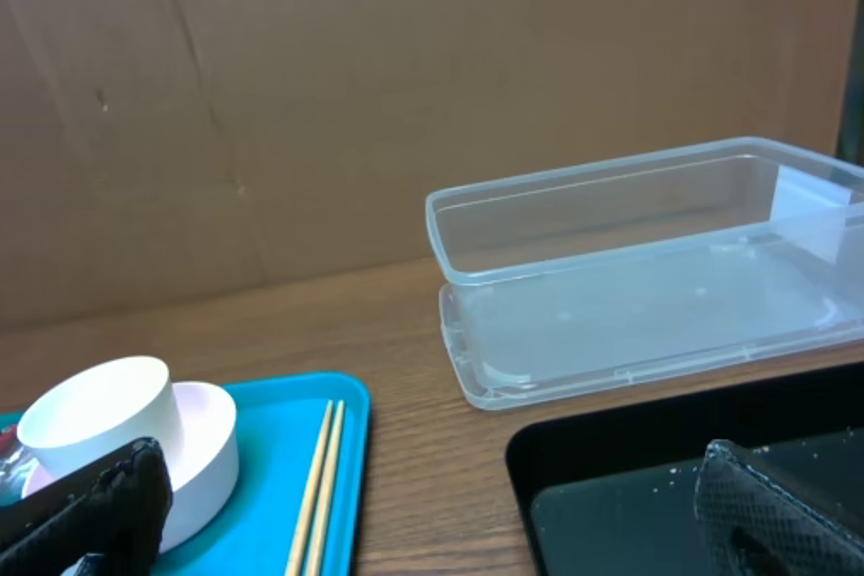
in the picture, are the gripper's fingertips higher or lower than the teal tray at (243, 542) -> In the picture, the gripper's fingertips appear higher than the teal tray at (243, 542).
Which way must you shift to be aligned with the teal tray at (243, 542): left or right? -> Should be left.
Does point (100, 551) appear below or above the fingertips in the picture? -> Point (100, 551) appears below the fingertips in the picture.
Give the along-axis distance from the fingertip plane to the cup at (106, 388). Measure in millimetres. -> 196 millimetres.
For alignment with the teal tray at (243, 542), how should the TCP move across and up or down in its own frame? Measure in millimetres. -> Go 108 millimetres to the left and 203 millimetres down.
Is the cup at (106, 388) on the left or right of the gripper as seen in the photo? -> For the cup at (106, 388), it's left.
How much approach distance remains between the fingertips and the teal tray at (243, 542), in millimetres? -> Around 149 millimetres to go.
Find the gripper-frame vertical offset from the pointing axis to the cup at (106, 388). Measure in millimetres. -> The TCP, moving up or down in gripper coordinates to center on the cup at (106, 388), needs to go 132 millimetres down.
